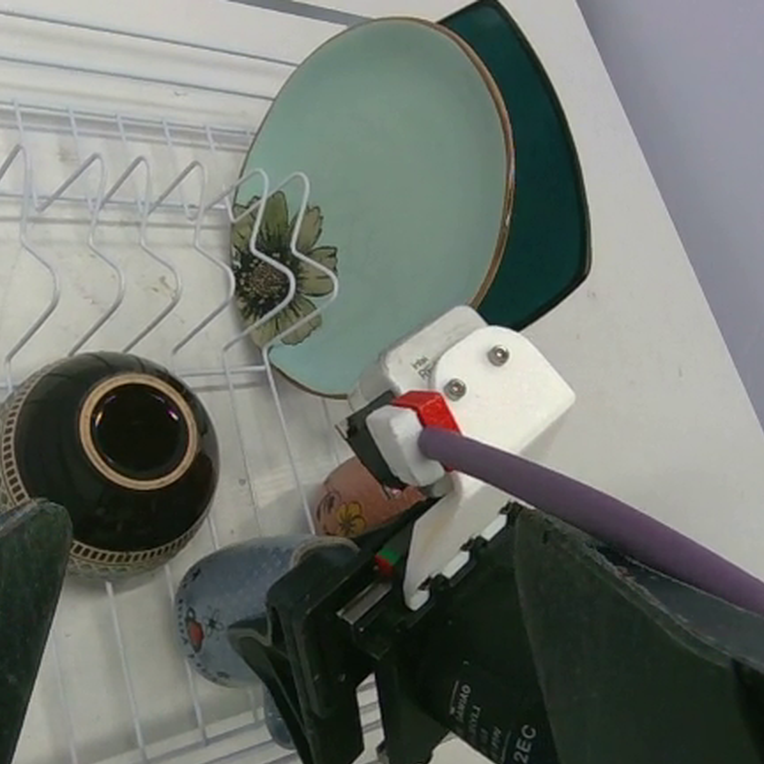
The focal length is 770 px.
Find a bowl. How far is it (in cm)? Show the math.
Position in the image: (101, 443)
Edge pixels: (18, 387), (194, 533)
Size in the image = √((194 - 18)² + (533 - 387)²) = 229 px
Physical size ≈ 10.3 cm
Distance from the camera = focal length × physical size / size in the image = 770 × 10.3 / 229 = 34.6 cm
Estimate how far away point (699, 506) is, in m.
0.666
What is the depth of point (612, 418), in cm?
64.4
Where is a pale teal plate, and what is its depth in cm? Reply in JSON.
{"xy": [388, 124], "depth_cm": 40.0}
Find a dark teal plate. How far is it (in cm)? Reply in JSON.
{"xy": [545, 260], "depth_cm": 37.5}
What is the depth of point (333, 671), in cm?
23.7
